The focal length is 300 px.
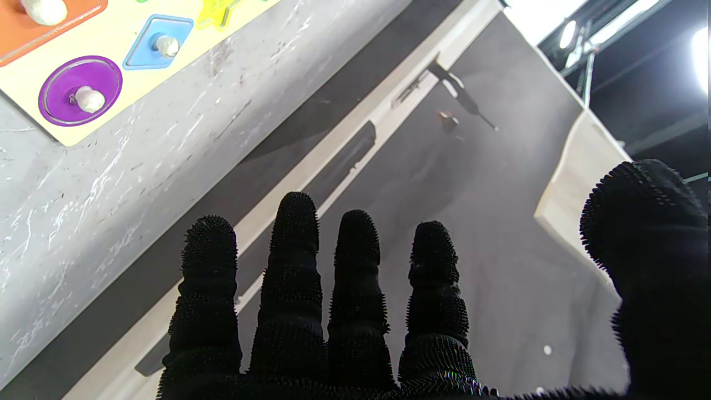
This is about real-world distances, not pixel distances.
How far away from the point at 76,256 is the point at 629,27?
488.7cm

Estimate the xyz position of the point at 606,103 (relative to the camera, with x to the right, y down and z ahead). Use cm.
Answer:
(300.0, -118.5, 353.0)

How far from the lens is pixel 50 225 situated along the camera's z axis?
0.239 metres

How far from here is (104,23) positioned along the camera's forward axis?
0.161 meters

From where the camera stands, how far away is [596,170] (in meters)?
0.960

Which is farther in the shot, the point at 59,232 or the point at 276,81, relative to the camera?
the point at 276,81

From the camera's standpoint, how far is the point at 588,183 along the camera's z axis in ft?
3.042

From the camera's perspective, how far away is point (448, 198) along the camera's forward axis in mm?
706

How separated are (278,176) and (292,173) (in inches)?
1.07

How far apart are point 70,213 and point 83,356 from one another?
264 millimetres

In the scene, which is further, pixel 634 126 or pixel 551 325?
pixel 634 126

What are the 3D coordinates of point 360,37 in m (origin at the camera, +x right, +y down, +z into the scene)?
(0.019, -0.354, 0.645)

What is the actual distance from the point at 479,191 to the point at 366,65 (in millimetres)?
407

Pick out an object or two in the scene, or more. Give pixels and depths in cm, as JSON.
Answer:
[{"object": "purple circle", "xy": [80, 91], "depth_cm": 17.4}]

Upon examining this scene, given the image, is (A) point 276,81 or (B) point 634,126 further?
(B) point 634,126

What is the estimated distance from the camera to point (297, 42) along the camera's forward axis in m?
0.395

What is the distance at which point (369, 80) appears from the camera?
69.7 centimetres

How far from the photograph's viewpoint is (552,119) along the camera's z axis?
0.938 m
